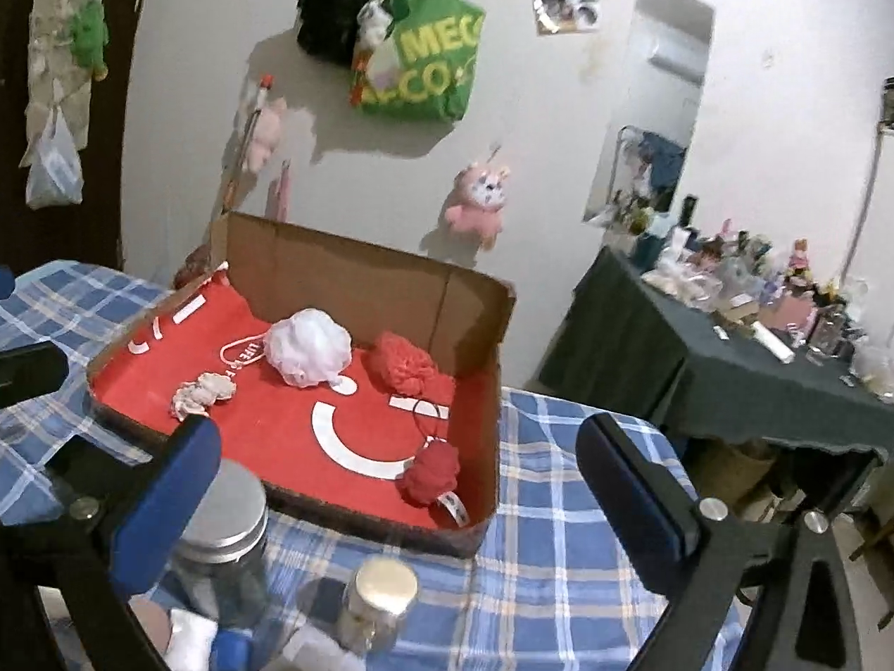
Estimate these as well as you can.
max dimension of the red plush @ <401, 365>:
111 millimetres.
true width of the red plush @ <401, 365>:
55 millimetres.
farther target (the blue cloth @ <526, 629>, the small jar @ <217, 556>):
The blue cloth.
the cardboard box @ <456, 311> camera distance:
494 millimetres.
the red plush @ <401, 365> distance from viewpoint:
460 millimetres.
